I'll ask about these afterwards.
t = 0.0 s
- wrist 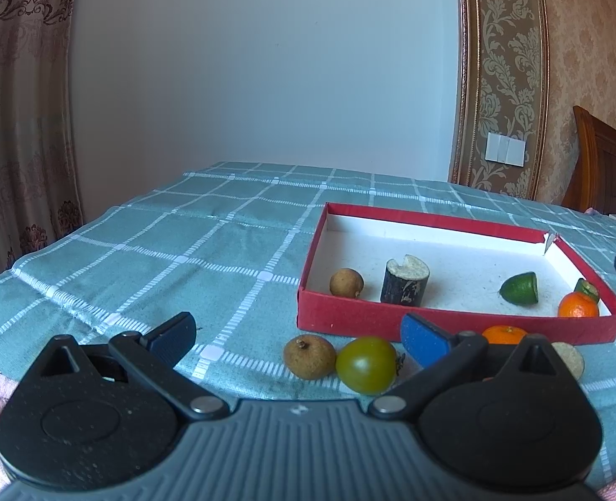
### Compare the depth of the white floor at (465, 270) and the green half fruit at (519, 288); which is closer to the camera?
green half fruit

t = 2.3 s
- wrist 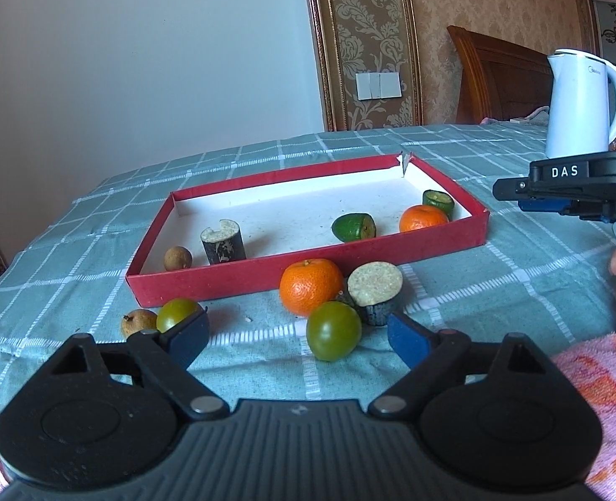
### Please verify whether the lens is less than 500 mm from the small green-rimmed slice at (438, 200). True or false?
True

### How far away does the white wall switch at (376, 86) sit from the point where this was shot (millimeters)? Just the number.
894

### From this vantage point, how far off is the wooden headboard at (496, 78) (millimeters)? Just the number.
1009

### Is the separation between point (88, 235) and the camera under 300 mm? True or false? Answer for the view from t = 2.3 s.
False

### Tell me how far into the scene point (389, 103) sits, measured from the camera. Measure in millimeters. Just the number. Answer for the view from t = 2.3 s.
941

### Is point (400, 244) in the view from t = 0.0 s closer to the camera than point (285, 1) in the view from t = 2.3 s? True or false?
True

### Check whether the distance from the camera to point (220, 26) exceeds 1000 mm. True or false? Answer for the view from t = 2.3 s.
False

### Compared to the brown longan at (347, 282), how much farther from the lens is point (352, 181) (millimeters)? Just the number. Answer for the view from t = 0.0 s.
377

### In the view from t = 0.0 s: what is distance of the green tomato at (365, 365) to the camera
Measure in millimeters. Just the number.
155

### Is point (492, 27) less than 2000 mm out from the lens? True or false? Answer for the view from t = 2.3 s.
True

